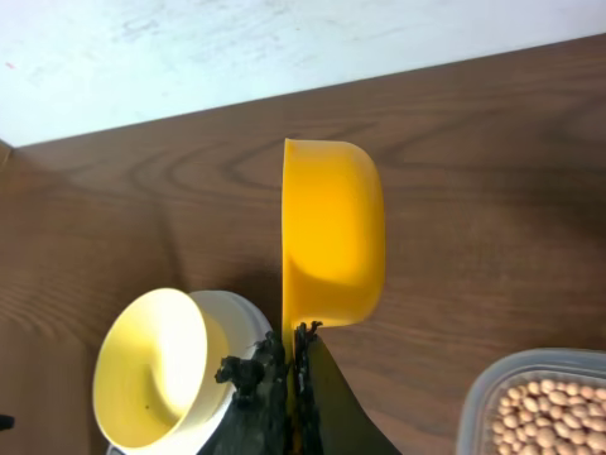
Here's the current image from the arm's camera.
* **the bright yellow plastic scoop located at [331, 183] length estimate:** 0.049 m
* **deeper object, the pale yellow bowl vs the bright yellow plastic scoop located at [331, 183]:** the pale yellow bowl
* **the bright yellow plastic scoop located at [331, 183] width across:** 0.026 m
